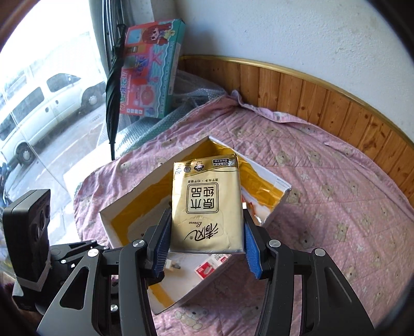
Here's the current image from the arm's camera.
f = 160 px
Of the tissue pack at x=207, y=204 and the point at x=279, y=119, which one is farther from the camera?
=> the point at x=279, y=119
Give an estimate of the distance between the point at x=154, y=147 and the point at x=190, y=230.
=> 50.0 centimeters
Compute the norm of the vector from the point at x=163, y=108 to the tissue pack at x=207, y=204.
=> 64.2 centimeters
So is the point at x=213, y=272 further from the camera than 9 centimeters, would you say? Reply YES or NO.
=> YES
